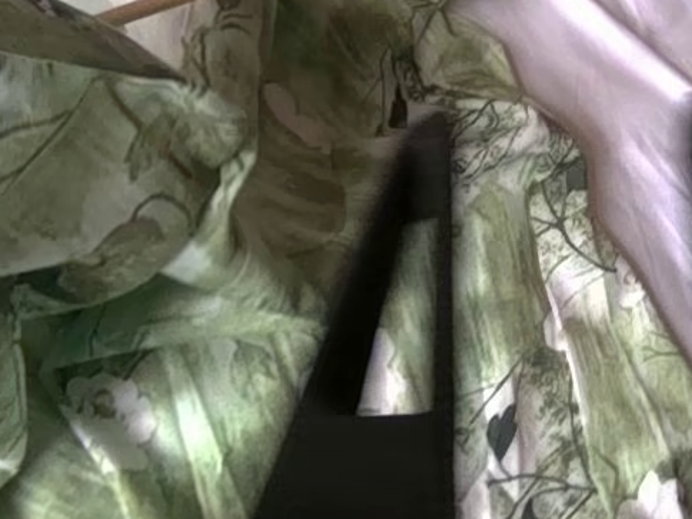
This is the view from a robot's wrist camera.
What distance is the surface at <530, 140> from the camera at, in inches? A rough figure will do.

16 in.

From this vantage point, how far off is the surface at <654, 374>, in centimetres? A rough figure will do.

43 cm.

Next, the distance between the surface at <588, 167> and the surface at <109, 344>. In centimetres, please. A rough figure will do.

24 cm.

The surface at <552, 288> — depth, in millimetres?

422 mm.

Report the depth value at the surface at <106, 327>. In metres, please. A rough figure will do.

0.36 m.

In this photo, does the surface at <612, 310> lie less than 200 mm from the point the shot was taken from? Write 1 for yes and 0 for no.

0

